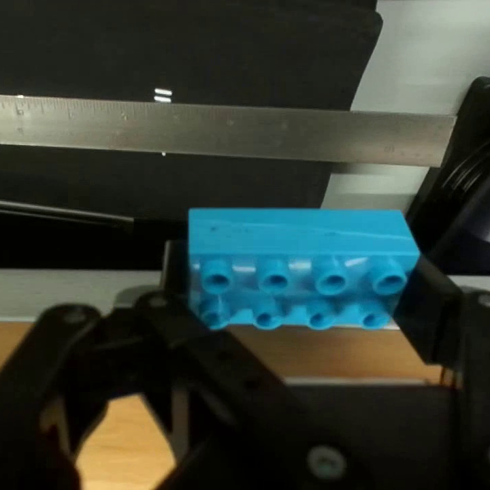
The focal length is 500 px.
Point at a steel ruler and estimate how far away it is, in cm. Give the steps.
Position in the image: (312, 135)
Endpoints: (132, 150), (135, 102)
Size in pixels = sqrt((135 - 132)^2 + (150 - 102)^2) = 48 px
True size: about 2.6 cm
Depth = focal length * true size / size in pixels = 500 * 2.6 / 48 = 27.1 cm
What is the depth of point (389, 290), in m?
0.149
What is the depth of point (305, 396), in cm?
8.5
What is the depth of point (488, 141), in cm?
26.3
